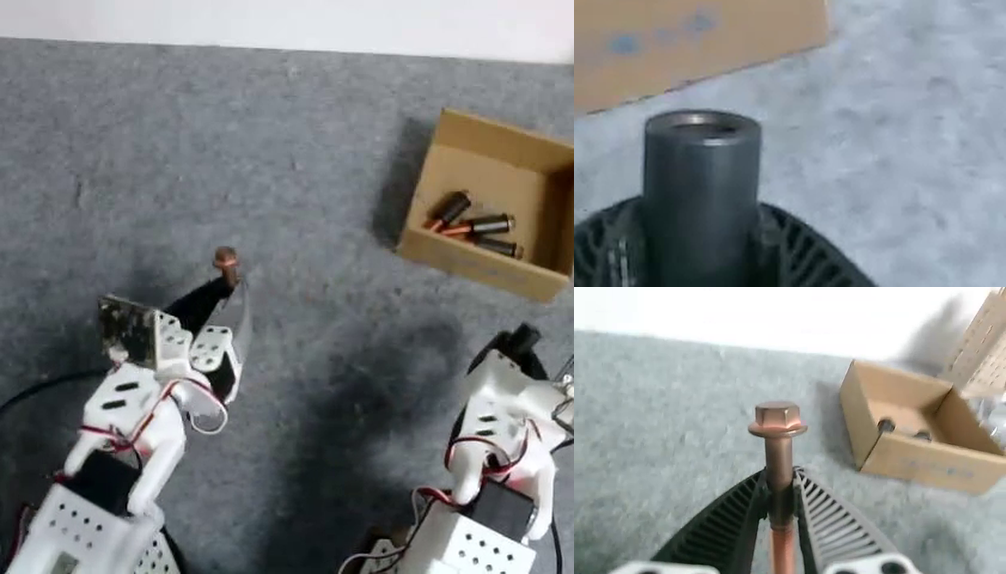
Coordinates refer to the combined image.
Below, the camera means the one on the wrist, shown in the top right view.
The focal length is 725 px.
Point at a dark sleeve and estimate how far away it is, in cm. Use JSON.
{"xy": [695, 220], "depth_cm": 10.7}
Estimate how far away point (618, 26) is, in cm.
20.0
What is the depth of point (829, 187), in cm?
19.4
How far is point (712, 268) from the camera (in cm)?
10.9
